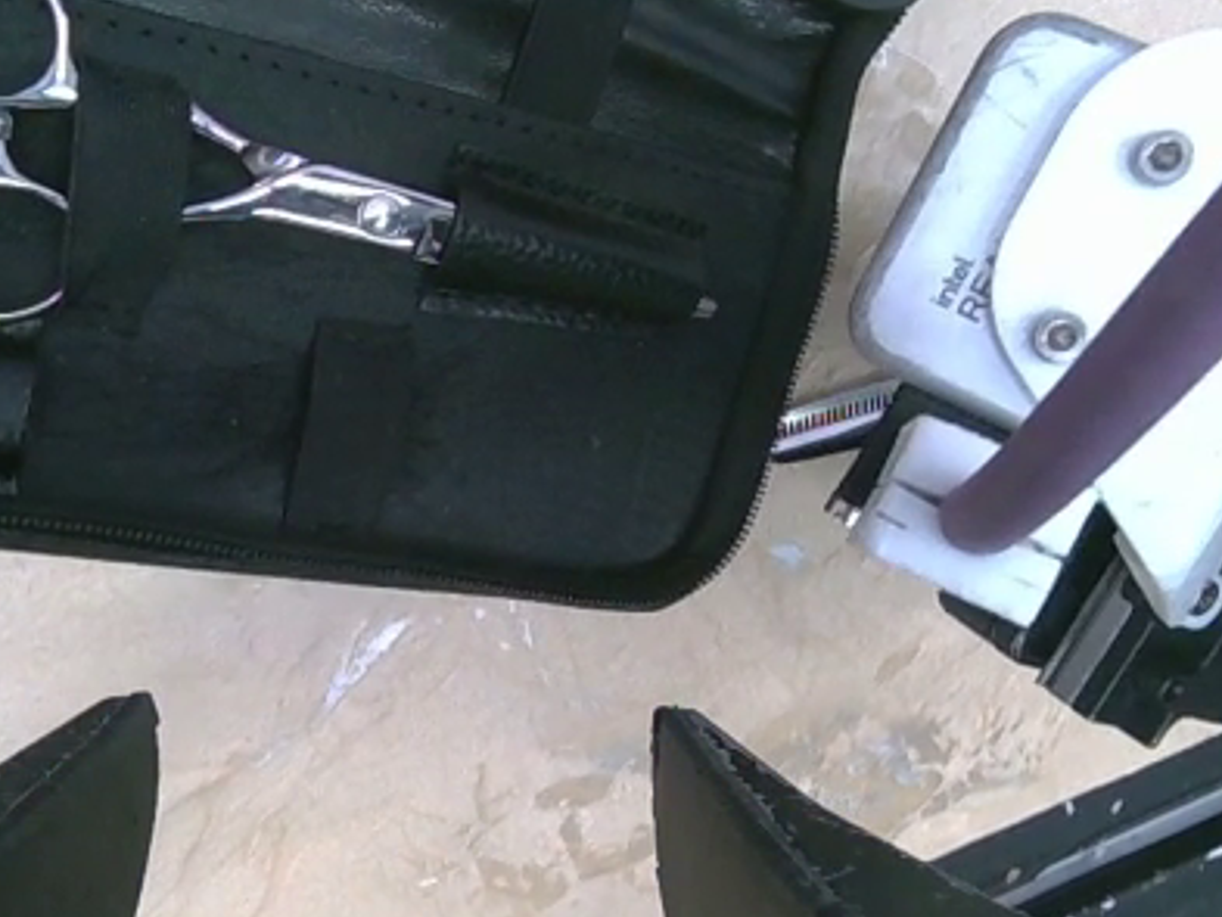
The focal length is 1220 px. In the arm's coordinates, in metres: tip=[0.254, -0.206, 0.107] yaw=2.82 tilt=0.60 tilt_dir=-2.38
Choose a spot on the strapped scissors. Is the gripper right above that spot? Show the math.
Strapped scissors: at (300, 194)
Spot straight below the gripper: (277, 519)
Gap right in the picture ≈ 0.005 m
Gap up in the picture ≈ 0.058 m
Picture right, in the arm's axes = (cos(yaw), sin(yaw)) = (cos(2.82), sin(2.82)) = (-0.949, 0.316)
Picture up, in the arm's axes = (-sin(yaw), cos(yaw)) = (-0.316, -0.949)
Move = gap right * picture right + gap up * picture up = 0.005 * (-0.949, 0.316) + 0.058 * (-0.316, -0.949) = (-0.023, -0.053) m
New position = tip + move = (0.254, -0.206) + (-0.023, -0.053) = (0.231, -0.259) m
Distance to move = sqrt((-0.023)^2 + (-0.053)^2) = 0.058 m
Lined up (within 0.02 m)? 0.058 >= 0.02, so no
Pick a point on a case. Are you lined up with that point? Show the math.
Case: at (527, 411)
Spot straight below the gripper: (277, 519)
Gap right in the picture ≈ 0.049 m
Gap up in the picture ≈ 0.016 m
Picture right, in the arm's axes = (cos(yaw), sin(yaw)) = (cos(2.82), sin(2.82)) = (-0.949, 0.316)
Picture up, in the arm's axes = (-sin(yaw), cos(yaw)) = (-0.316, -0.949)
Move = gap right * picture right + gap up * picture up = 0.049 * (-0.949, 0.316) + 0.016 * (-0.316, -0.949) = (-0.052, 0.000) m
New position = tip + move = (0.254, -0.206) + (-0.052, 0.000) = (0.202, -0.206) m
Distance to move = sqrt((-0.052)^2 + 0.000^2) = 0.052 m
Lined up (within 0.02 m)? 0.052 >= 0.02, so no
